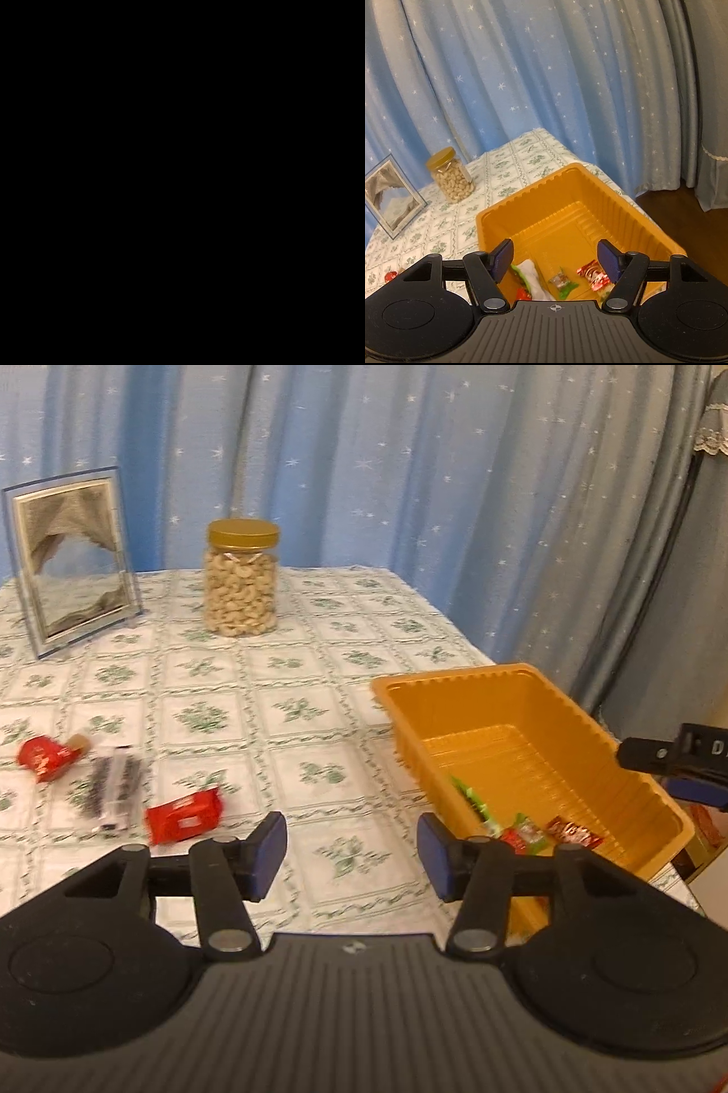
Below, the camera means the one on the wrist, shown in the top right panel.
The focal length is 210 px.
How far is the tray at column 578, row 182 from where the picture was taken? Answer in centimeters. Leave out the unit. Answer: 37.2
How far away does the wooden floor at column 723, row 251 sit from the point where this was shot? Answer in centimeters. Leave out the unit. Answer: 78.0
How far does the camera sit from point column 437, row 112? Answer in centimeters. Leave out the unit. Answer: 69.1
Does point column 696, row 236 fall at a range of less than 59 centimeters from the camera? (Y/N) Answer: N.
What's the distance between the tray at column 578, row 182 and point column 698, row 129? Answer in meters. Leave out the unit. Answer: 1.062
